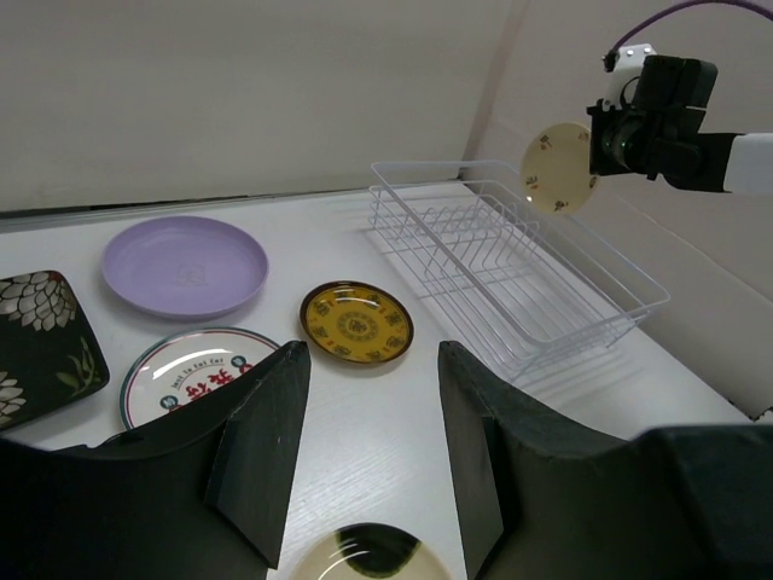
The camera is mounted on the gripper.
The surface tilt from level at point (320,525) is 0°.
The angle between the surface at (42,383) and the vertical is 86°.
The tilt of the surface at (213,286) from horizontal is 1°.
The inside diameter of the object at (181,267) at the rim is 0.18 m.
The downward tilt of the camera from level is 38°.
